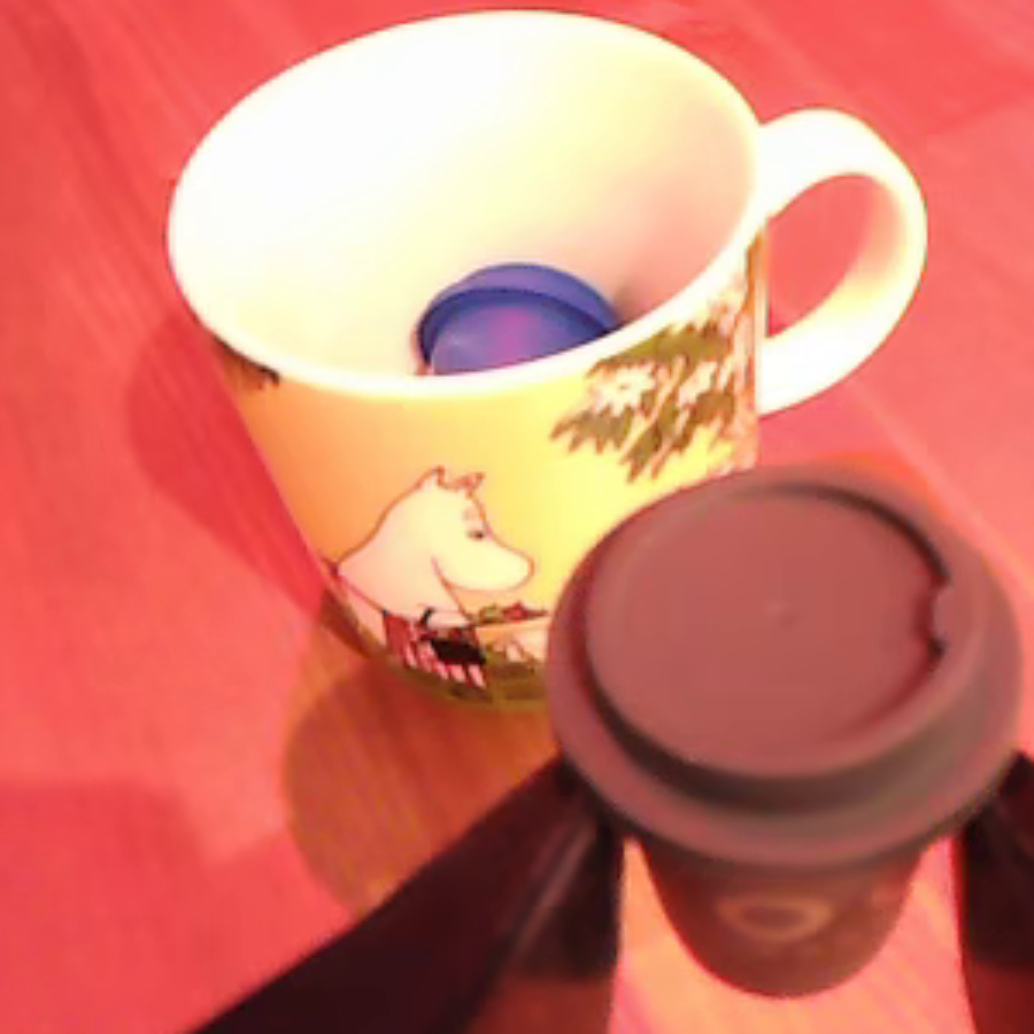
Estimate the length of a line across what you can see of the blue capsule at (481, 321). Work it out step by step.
Physical size ≈ 3.1 cm
Endpoints: (414, 338), (598, 292)
Size in the image = √((598 - 414)² + (338 - 292)²) = 190 px
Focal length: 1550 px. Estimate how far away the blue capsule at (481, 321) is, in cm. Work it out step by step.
Depth = focal length · physical size / size in the image = 1550 · 3.1 / 190 = 25.3 cm
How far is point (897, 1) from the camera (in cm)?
38.6
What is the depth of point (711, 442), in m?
0.218
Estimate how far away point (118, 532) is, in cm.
27.7
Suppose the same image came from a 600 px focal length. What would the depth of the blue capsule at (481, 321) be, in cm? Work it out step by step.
Depth = focal length · physical size / size in the image = 600 · 3.1 / 190 = 9.8 cm
